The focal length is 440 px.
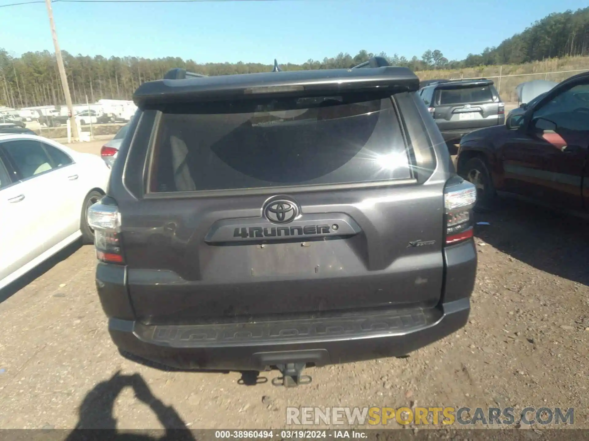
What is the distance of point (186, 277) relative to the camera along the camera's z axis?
6.89ft

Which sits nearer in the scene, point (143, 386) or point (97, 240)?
point (97, 240)

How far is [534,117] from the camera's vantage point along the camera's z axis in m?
5.02

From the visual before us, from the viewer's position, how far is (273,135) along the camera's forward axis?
2.22 metres

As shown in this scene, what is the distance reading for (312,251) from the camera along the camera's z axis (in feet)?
6.81

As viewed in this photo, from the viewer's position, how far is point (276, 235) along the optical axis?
6.66 feet

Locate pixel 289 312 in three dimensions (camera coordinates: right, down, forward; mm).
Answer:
(-25, 462, 2182)

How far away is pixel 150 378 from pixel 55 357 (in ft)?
2.88

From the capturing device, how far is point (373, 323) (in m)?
2.17

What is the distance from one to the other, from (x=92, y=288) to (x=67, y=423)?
2.07 meters

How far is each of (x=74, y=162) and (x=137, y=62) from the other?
55.6 m

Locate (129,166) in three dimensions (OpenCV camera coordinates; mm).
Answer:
(-838, -273, 2213)

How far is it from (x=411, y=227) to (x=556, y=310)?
2155mm

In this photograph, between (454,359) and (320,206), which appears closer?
(320,206)

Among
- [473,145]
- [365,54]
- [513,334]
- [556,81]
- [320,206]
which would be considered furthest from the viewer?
[556,81]

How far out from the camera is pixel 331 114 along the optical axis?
7.34ft

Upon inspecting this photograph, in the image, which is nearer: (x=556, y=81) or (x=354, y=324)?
(x=354, y=324)

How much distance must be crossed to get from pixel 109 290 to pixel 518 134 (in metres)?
4.91

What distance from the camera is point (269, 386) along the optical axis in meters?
2.80

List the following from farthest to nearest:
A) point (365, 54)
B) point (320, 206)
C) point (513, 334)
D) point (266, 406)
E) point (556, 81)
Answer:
point (556, 81)
point (365, 54)
point (513, 334)
point (266, 406)
point (320, 206)

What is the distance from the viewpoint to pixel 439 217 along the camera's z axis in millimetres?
2145

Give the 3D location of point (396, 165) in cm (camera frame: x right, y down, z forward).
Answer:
(51, -28, 219)

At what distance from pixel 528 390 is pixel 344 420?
1.13 metres
